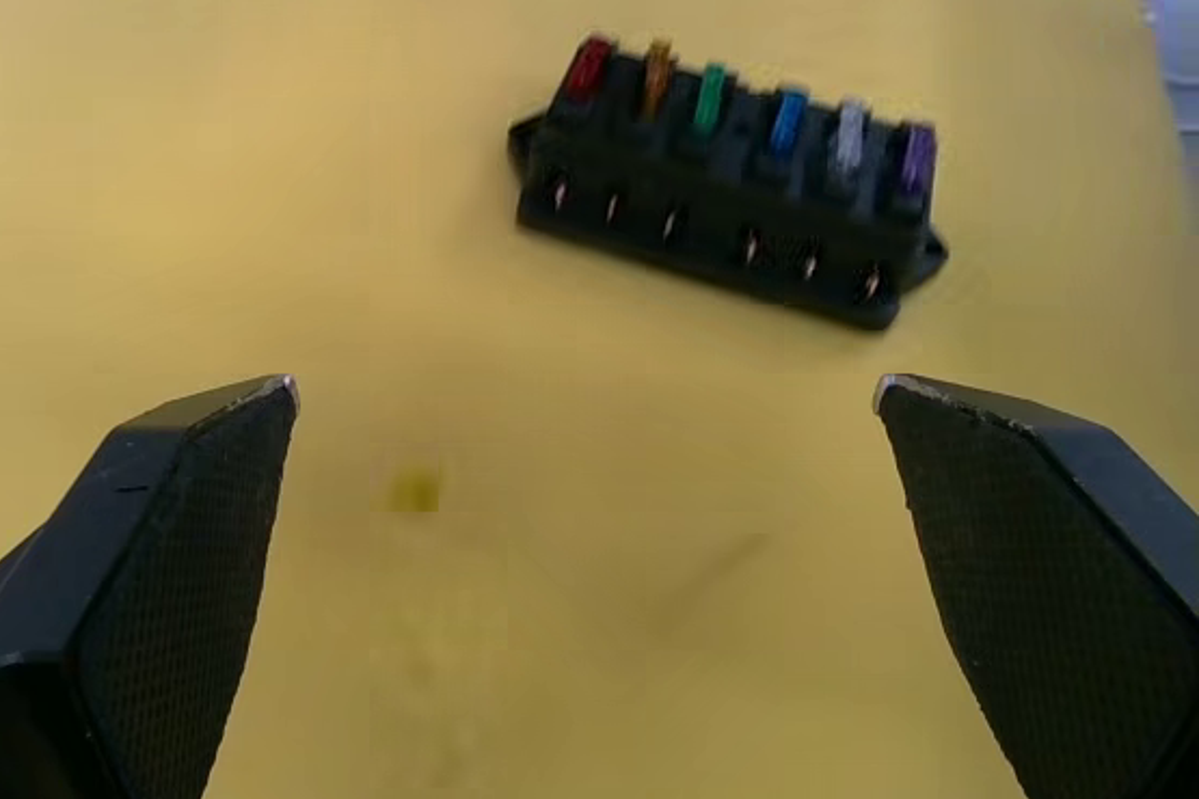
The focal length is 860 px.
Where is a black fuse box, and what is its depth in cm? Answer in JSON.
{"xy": [711, 178], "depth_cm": 19.2}
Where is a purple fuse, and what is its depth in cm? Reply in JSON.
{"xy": [919, 165], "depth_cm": 18.6}
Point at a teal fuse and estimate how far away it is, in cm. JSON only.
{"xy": [711, 85], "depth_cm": 19.7}
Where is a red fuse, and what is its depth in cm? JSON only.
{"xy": [586, 70], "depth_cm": 20.4}
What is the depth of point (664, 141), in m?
0.20
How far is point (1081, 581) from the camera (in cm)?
6.6
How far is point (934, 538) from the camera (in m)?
0.09
